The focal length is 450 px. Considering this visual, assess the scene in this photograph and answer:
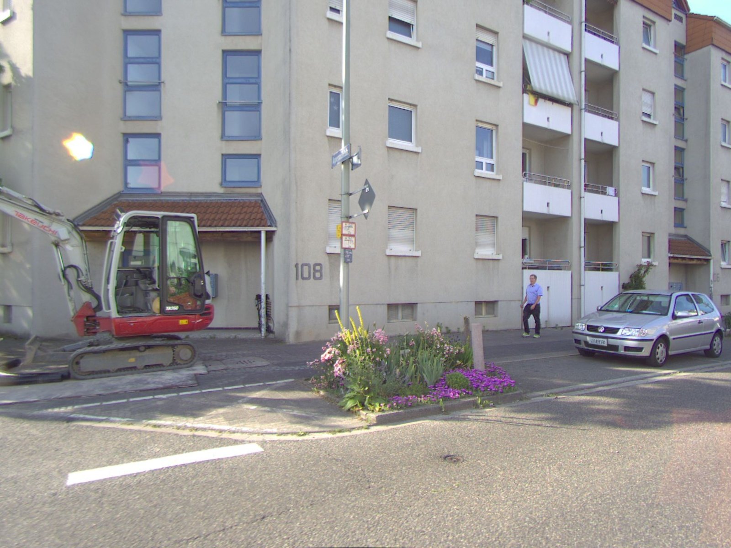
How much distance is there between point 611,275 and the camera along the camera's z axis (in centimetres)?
1712

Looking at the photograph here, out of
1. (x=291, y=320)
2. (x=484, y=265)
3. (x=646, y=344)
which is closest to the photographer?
(x=646, y=344)

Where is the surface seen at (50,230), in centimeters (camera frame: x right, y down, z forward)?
(-495, -66, 704)

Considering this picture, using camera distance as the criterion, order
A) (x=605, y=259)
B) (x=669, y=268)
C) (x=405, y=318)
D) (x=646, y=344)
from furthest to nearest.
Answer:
(x=669, y=268), (x=605, y=259), (x=405, y=318), (x=646, y=344)

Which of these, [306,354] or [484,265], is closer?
[306,354]

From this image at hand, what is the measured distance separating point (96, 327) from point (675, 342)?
10749mm

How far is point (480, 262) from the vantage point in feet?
44.9

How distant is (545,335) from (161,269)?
9.83 m

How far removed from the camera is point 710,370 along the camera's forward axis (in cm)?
791

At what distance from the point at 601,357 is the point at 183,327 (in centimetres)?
809

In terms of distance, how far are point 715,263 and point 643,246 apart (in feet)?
20.0

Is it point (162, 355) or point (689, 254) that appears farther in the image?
point (689, 254)

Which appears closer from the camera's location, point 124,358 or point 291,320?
point 124,358

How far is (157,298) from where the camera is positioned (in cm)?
728

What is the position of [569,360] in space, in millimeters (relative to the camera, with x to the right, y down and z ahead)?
(3963, 1608, 8785)

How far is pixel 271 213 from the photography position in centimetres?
1135

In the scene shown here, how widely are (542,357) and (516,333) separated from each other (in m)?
3.67

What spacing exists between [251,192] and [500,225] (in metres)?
7.60

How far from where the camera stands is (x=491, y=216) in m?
14.1

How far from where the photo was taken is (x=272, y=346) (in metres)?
9.97

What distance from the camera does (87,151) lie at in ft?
38.2

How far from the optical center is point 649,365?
27.4ft

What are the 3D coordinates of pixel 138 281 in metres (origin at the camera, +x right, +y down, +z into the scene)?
(-3.93, 0.13, 7.75)
